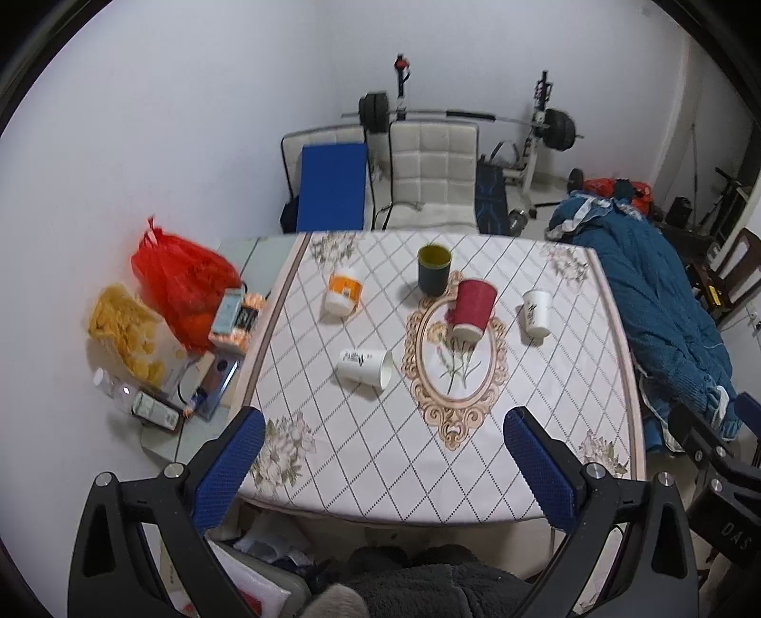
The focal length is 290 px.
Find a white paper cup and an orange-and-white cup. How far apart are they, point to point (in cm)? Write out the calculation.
White paper cup: pixel (371, 368), depth: about 49.5 cm
Orange-and-white cup: pixel (345, 286), depth: about 59.2 cm
Gap in the image plane: about 16.2 cm
Depth gap = 59.2 - 49.5 = 9.7 cm
Straight-line distance = sqrt(gap in the image plane^2 + depth gap^2) = sqrt(16.2^2 + 9.7^2) = 18.9 cm
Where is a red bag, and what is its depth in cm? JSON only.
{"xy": [186, 280], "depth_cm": 54.7}
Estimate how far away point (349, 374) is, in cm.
51.7
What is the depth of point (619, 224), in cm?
121.2
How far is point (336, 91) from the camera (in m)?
1.580
